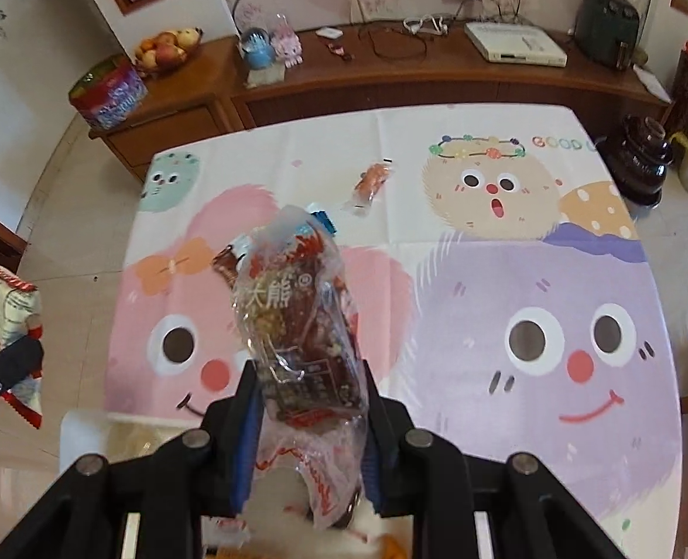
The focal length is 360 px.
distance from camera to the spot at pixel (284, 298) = 105 mm
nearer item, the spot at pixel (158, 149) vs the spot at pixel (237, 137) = the spot at pixel (237, 137)
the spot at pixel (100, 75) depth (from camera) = 857 mm
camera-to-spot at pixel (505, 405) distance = 286 mm
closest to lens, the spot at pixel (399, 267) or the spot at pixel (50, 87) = the spot at pixel (399, 267)
